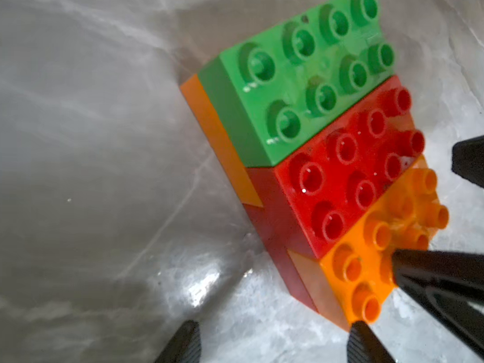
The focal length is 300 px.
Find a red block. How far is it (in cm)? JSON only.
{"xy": [321, 188], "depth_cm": 9.0}
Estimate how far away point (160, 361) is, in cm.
7.6
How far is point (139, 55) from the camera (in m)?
0.103
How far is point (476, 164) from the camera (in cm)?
13.4
